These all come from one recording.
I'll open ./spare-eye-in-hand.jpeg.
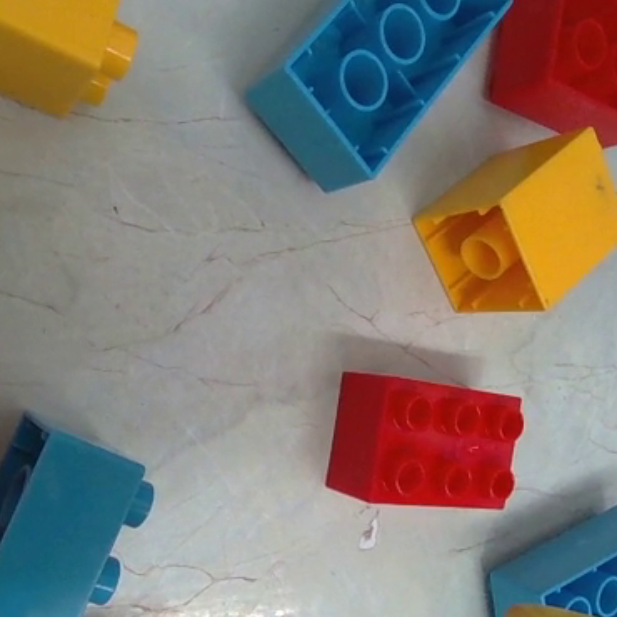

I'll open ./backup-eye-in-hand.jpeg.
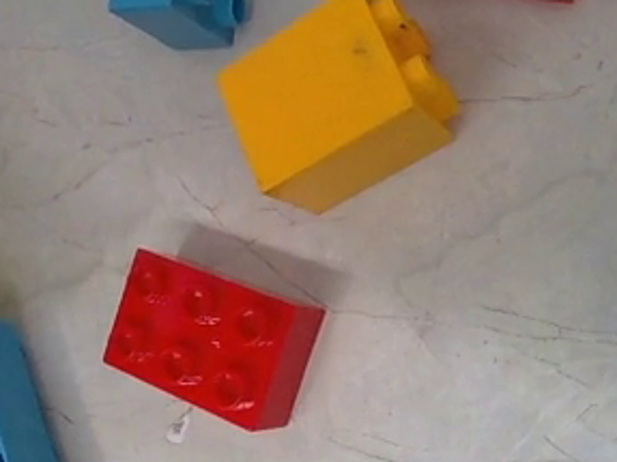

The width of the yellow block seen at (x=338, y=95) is 0.044m.
